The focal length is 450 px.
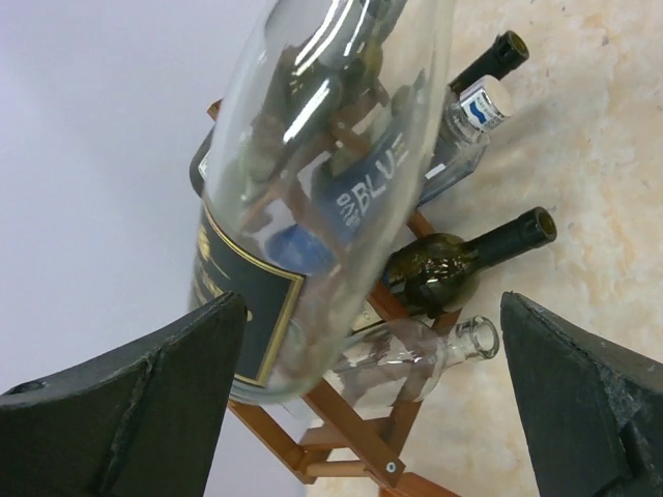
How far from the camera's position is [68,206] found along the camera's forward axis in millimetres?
550

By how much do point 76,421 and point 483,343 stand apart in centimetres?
26.1

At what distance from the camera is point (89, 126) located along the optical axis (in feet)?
1.85

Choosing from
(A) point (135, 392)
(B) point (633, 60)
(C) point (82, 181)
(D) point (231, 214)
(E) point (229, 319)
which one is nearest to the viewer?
(A) point (135, 392)

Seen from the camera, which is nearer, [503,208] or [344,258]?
[344,258]

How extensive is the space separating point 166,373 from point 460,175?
268mm

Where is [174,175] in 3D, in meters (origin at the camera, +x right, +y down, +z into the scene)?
(-0.208, -0.098, 0.617)

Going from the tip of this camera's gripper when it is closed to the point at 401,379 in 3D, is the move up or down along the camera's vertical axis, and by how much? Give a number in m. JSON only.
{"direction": "down", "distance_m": 0.080}

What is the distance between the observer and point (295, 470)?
0.41 meters

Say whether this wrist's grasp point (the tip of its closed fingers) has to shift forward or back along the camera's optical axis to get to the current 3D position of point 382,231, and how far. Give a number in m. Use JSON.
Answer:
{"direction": "forward", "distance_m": 0.021}

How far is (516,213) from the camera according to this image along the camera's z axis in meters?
0.43

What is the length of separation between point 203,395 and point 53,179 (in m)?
0.53

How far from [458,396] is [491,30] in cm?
40.7

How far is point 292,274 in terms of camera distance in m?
0.18

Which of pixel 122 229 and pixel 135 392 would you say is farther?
pixel 122 229

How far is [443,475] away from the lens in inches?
18.76

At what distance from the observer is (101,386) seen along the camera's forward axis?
0.08 m

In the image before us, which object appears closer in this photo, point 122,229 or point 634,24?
point 634,24

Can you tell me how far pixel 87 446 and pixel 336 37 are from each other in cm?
11.9

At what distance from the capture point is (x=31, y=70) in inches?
21.09

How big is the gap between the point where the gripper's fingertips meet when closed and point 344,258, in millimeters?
31

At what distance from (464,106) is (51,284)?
0.49 meters

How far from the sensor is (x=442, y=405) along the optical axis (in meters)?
0.49

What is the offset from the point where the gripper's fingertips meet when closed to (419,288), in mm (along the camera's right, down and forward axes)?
(67, 17, 252)

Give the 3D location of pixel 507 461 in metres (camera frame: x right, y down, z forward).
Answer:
(0.169, 0.205, 0.414)

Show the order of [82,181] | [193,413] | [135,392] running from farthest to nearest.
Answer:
1. [82,181]
2. [193,413]
3. [135,392]

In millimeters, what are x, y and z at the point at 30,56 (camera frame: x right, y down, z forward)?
(-341, -219, 536)
